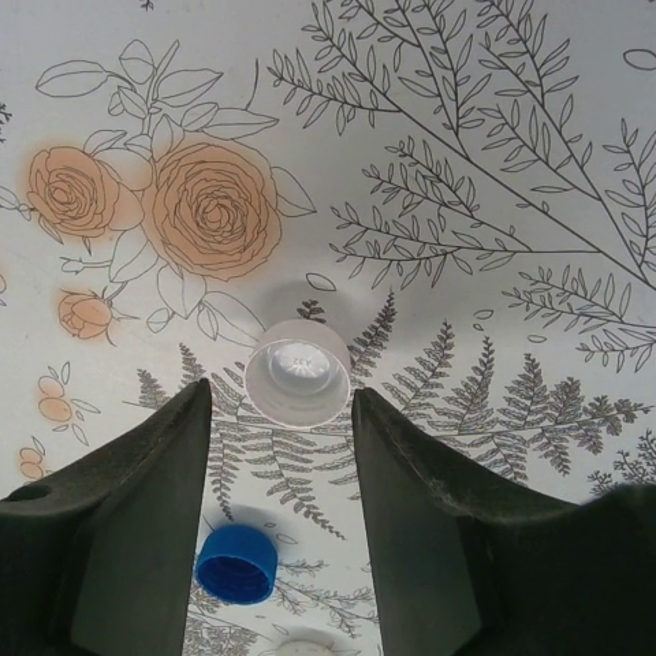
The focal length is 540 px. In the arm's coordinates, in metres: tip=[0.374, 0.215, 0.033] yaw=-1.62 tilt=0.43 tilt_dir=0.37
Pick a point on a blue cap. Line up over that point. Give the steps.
Blue cap: at (237, 563)
Going straight down, the gripper lands at: (290, 367)
Offset right in the picture: about -0.021 m
Offset up in the picture: about -0.094 m
Picture right, in the arm's axes = (cos(yaw), sin(yaw)) = (cos(-1.62), sin(-1.62)) = (-0.049, -0.999)
Picture up, in the arm's axes = (-sin(yaw), cos(yaw)) = (0.999, -0.049)
Move = offset right * picture right + offset up * picture up = -0.021 * (-0.049, -0.999) + (-0.094) * (0.999, -0.049) = (-0.093, 0.026) m
Goal = tip + move = (0.374, 0.215) + (-0.093, 0.026) = (0.281, 0.241) m
Length of the move = sqrt((-0.093)^2 + 0.026^2) = 0.097 m
Lined up to begin with (within 0.02 m)? 0.097 >= 0.02, so no
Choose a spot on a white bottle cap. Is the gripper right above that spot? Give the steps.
White bottle cap: at (298, 372)
Going straight down, the gripper lands at: (290, 367)
Offset right in the picture: about 0.002 m
Offset up in the picture: about -0.001 m
Picture right, in the arm's axes = (cos(yaw), sin(yaw)) = (cos(-1.62), sin(-1.62)) = (-0.049, -0.999)
Picture up, in the arm's axes = (-sin(yaw), cos(yaw)) = (0.999, -0.049)
Move = offset right * picture right + offset up * picture up = 0.002 * (-0.049, -0.999) + (-0.001) * (0.999, -0.049) = (-0.001, -0.002) m
Goal = tip + move = (0.374, 0.215) + (-0.001, -0.002) = (0.373, 0.213) m
Length of the move = sqrt((-0.001)^2 + (-0.002)^2) = 0.002 m
Lined up (within 0.02 m)? 0.002 < 0.02, so yes
